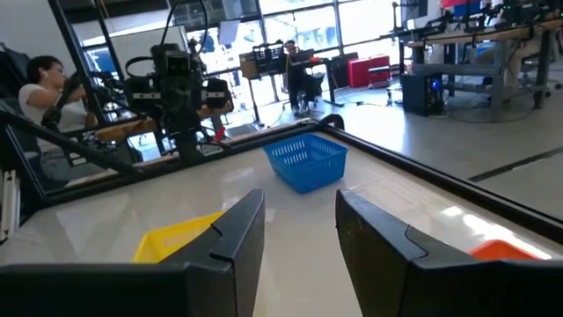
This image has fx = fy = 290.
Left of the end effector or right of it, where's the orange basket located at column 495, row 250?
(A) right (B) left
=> A
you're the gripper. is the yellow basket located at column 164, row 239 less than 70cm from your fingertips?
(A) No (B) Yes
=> B
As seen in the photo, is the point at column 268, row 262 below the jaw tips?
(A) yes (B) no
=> A
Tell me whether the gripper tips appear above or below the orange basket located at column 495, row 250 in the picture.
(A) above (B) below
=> A
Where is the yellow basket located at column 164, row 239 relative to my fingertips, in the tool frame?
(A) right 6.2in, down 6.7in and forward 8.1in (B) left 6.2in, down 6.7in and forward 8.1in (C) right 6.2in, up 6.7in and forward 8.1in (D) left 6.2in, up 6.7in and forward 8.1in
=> B
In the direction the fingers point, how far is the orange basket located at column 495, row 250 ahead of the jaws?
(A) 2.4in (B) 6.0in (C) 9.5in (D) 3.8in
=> D
